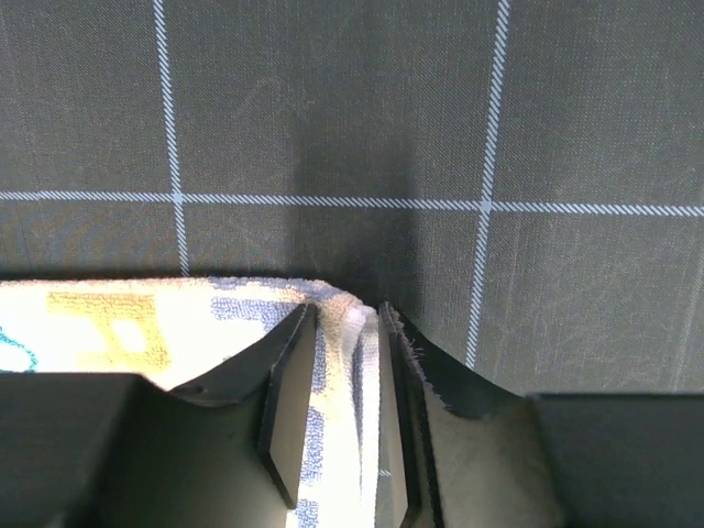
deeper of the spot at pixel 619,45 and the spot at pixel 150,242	The spot at pixel 150,242.
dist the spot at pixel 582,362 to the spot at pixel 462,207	69 mm.
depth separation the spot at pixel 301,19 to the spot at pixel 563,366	21 mm.
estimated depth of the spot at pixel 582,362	148 mm.
